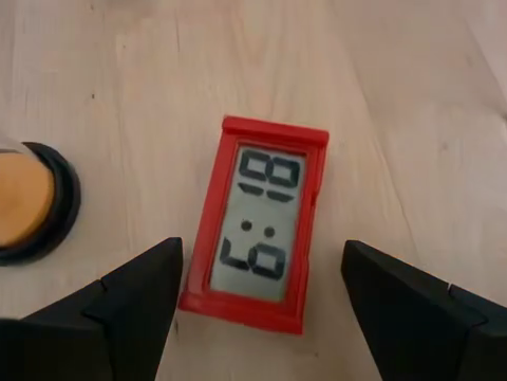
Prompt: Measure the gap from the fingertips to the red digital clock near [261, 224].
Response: 0.01 m

